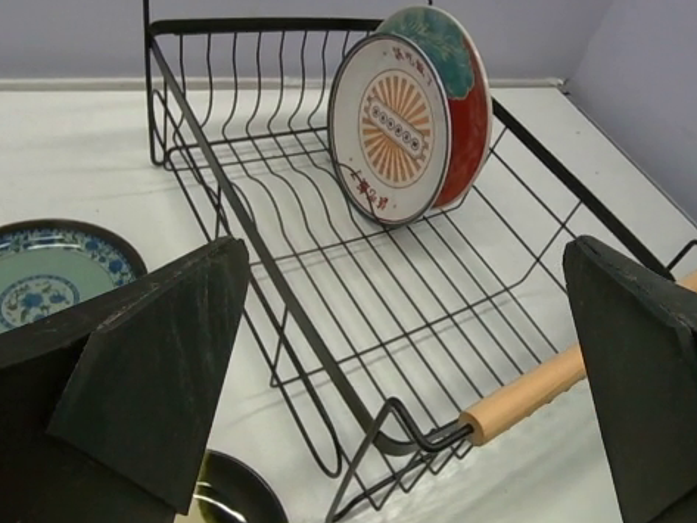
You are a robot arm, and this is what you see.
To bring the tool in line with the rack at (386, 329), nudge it left.
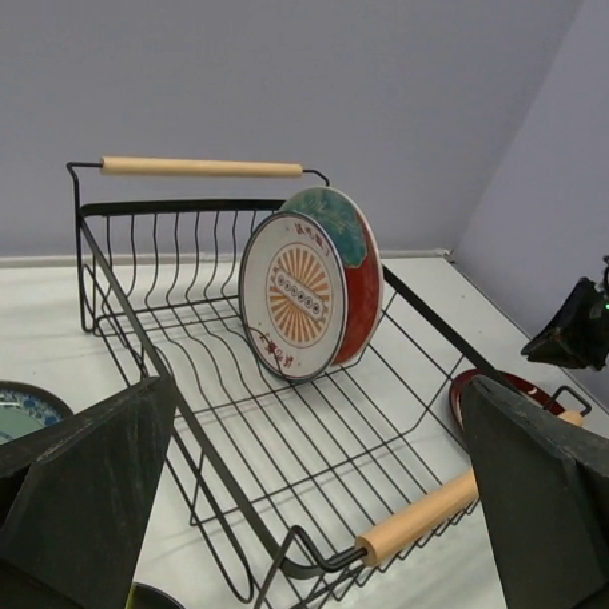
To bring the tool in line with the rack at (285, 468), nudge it left.
